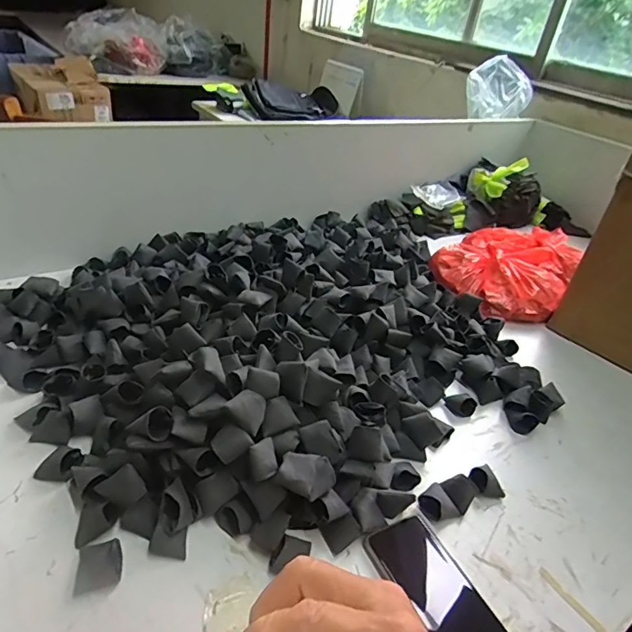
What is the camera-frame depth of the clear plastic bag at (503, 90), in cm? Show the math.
Opposite edges: (465, 88), (532, 88)
Real span parallel to the image plane ≈ 18.6 cm
Span in the image = 532 - 465 = 67 px
Focal length ≈ 470 px
Distance from the camera = focal length * real span / span in the image = 470 * 18.6 / 67 = 130.5 cm
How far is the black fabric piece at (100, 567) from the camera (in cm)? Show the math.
Opposite edges: (117, 539), (74, 596)
Real span parallel to the image plane ≈ 6.6 cm
Span in the image = sqrt((117 - 74)^2 + (596 - 539)^2) = 71 px
Distance from the camera = focal length * real span / span in the image = 470 * 6.6 / 71 = 43.7 cm
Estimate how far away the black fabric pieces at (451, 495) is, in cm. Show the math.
Opposite edges: (419, 509), (477, 489)
Real span parallel to the image plane ≈ 7.0 cm
Span in the image = sqrt((477 - 419)^2 + (509 - 489)^2) = 61 px
Distance from the camera = focal length * real span / span in the image = 470 * 7.0 / 61 = 53.9 cm
